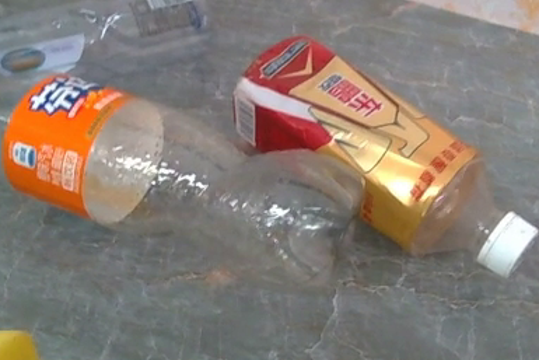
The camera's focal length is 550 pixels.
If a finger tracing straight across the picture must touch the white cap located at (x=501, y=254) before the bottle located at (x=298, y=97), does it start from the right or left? right
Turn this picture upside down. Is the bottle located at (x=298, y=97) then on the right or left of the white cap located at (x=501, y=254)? right
